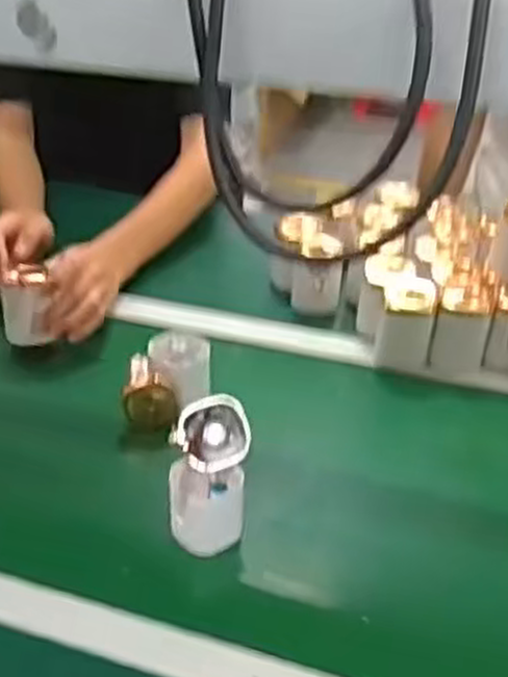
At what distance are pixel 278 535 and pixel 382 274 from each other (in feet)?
1.01

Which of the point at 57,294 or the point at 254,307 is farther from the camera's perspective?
the point at 254,307

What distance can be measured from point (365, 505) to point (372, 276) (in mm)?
255

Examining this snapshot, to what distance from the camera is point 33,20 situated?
1.317ft

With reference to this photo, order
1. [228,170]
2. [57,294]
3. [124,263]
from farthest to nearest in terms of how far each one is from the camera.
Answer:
[124,263], [57,294], [228,170]

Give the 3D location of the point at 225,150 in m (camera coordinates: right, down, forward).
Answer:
(-0.013, -0.078, 0.370)

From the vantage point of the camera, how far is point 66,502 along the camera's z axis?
2.827 ft

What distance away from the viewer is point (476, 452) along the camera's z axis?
0.94 meters

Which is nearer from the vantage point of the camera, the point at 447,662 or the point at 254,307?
the point at 447,662

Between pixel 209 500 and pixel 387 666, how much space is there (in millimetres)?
403

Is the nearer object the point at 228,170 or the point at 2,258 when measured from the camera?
the point at 228,170

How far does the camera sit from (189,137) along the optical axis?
3.824 ft

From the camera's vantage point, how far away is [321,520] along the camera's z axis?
924mm

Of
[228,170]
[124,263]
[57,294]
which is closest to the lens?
[228,170]

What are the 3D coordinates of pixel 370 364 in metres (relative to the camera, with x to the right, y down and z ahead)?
(0.123, 0.030, 0.918)

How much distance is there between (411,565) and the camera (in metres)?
0.94

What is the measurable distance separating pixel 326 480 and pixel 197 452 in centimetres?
28.0

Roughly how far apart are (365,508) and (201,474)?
325 mm

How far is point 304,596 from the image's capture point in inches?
36.14

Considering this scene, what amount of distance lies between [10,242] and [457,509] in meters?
0.59

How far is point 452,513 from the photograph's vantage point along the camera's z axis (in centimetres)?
94.3

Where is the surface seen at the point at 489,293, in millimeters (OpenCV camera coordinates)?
(235, -41, 888)

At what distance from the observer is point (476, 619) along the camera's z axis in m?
0.94
